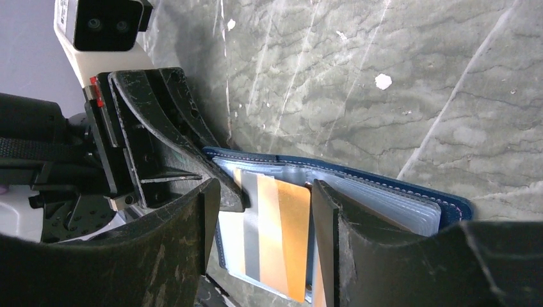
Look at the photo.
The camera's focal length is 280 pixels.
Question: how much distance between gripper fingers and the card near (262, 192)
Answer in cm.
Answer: 2.1 centimeters

